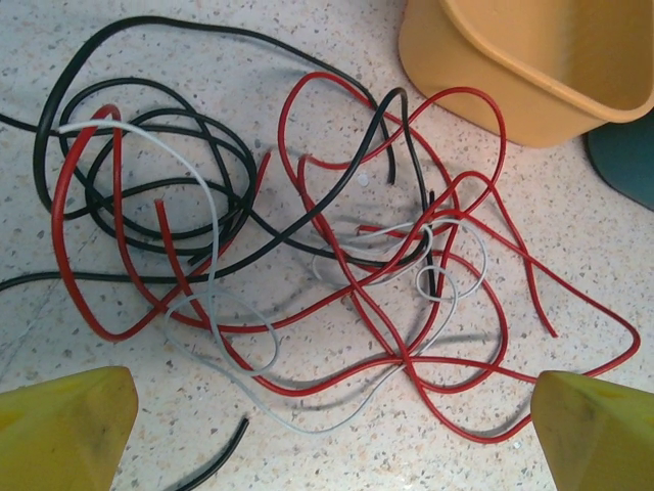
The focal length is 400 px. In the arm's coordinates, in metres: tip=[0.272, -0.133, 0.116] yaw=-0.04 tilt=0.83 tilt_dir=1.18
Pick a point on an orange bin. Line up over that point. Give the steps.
Orange bin: at (566, 65)
Where the gripper would land: (260, 378)
Offset right in the image ≈ 0.228 m
Offset up in the image ≈ 0.233 m
Image right, in the arm's axes = (cos(yaw), sin(yaw)) = (cos(-0.04), sin(-0.04)) = (0.999, -0.040)
Image up, in the arm's axes = (-sin(yaw), cos(yaw)) = (0.040, 0.999)
Move = offset right × image right + offset up × image up = 0.228 × (0.999, -0.040) + 0.233 × (0.040, 0.999) = (0.237, 0.224) m
New position = tip + move = (0.272, -0.133) + (0.237, 0.224) = (0.509, 0.091) m
Distance to move = √(0.237² + 0.224²) = 0.326 m
Lined up already (within 0.02 m)? 0.326 ≥ 0.02, so no
